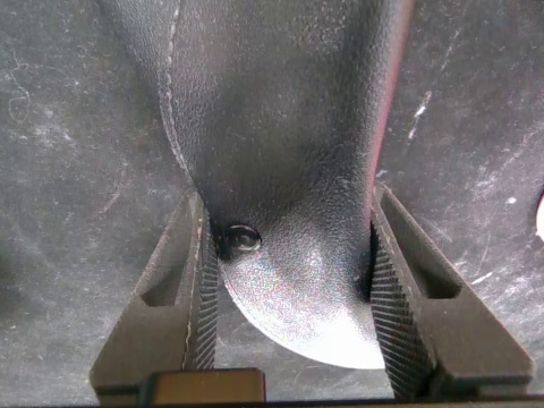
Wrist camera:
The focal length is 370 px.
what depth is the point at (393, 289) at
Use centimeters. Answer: ~8.6 centimeters
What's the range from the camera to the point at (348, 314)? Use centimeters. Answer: ~11.4 centimeters
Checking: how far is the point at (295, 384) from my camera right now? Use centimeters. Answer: ~23.5 centimeters
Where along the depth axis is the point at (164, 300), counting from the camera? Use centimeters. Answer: ~8.0 centimeters
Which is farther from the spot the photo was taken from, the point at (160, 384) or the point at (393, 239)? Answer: The point at (393, 239)
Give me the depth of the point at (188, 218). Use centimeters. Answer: ~10.0 centimeters
